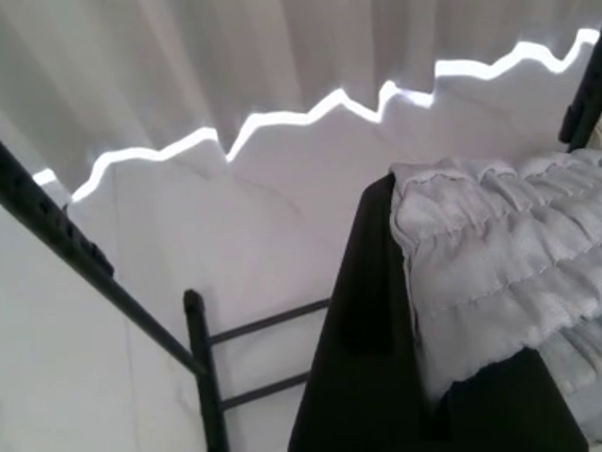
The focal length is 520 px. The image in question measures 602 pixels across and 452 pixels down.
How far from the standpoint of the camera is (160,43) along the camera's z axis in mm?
1196

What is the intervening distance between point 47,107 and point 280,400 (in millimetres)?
853

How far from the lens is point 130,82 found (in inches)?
49.54

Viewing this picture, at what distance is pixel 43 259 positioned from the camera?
4.382 feet

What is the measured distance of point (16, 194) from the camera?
57.2 centimetres

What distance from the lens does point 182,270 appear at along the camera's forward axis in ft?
4.147

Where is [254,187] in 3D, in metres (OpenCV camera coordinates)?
(-0.114, -0.100, 1.365)

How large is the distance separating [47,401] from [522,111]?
1359mm

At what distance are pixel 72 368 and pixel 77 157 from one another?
532 mm

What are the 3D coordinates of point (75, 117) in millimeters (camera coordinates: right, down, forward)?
(-543, -267, 1317)

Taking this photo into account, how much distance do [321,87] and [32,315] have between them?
894 mm

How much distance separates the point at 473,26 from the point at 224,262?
0.906m

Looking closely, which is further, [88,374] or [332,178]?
[332,178]

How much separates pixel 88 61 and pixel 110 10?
5.61 inches

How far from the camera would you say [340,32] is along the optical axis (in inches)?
49.75

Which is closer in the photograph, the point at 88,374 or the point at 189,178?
the point at 88,374

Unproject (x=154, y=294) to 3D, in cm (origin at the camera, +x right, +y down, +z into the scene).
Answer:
(-33.2, 15.8, 124.2)

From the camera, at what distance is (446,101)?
1437mm

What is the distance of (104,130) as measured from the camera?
4.492ft

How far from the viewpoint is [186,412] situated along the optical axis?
3.579 feet
